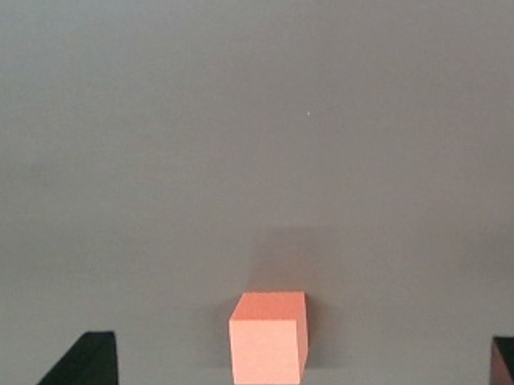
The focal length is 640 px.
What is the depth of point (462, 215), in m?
0.592
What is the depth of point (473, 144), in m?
0.580
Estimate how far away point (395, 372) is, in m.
0.623
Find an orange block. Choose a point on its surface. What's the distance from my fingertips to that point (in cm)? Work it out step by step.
Where the fingertips would meet: at (309, 348), depth ≈ 16.4 cm
Orange block: at (269, 320), depth ≈ 56.1 cm
Ahead = object depth - fingertip depth = 56.1 - 16.4 = 39.7 cm
Right of the fingertips ≈ -6.2 cm
Down from the fingertips ≈ 12.0 cm
Straight-line distance = sqrt(ahead^2 + right^2 + down^2) = sqrt(39.7^2 + (-6.2)^2 + 12.0^2) = 41.9 cm
